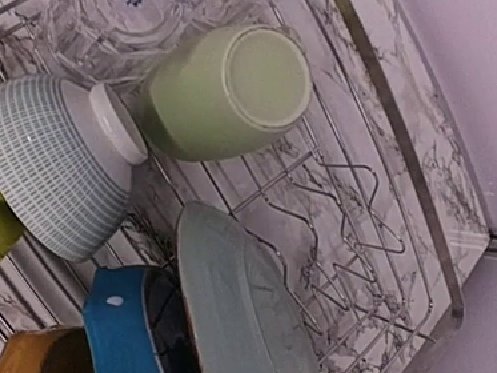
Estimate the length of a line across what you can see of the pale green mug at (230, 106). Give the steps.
Actual size ~ 6.8 cm
Endpoints: (197, 37), (251, 151)
Size in pixels = sqrt((251 - 197)**2 + (151 - 37)**2) = 126 px
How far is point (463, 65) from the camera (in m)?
0.481
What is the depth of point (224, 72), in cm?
21.8
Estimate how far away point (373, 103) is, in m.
0.448
